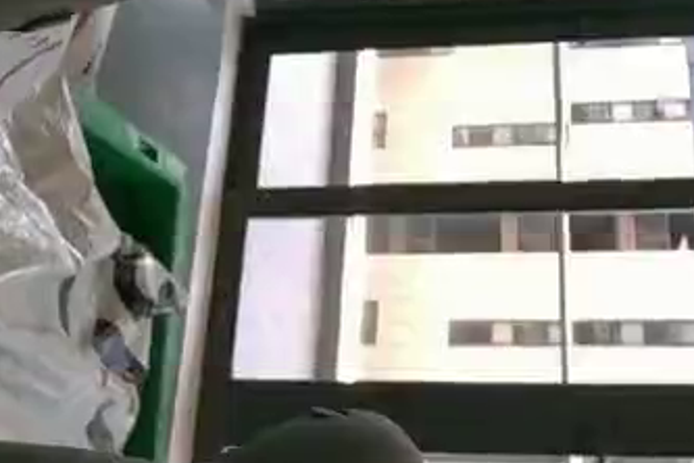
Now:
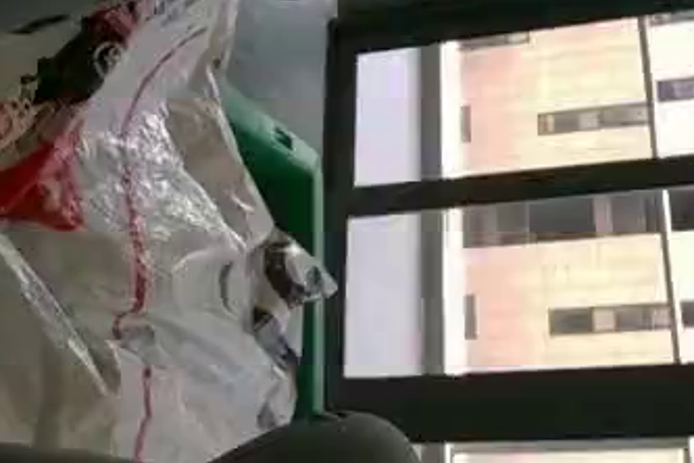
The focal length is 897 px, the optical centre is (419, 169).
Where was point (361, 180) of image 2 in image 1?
[265, 182]
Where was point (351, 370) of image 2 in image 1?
[242, 372]
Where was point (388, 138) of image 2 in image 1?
[298, 141]
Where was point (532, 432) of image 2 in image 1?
[421, 443]
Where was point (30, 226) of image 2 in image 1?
out of view
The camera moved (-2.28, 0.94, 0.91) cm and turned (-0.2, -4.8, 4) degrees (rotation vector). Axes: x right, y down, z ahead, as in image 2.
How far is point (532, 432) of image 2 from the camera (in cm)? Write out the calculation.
In image 1: (421, 443)
Lens distortion: small
Without the rotation = (421, 443) rotated by (0.2, 4.8, -4) degrees = (515, 437)
Parallax in x = 515 - 532 = -17 px
Pixels from centre = 515 - 419 = 96 px
Depth = (focal length * move right - pixels from centre * move ahead) / parallax = (897 * (-2.28) - 96 * 0.91) / (-17) = (-2045.16 - 87.36) / (-17) = -2132.52 / (-17) = 125.4 cm
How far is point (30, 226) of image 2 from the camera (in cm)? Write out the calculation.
In image 1: out of view, so can't triangulate
Depth by eye: about 17.7 cm
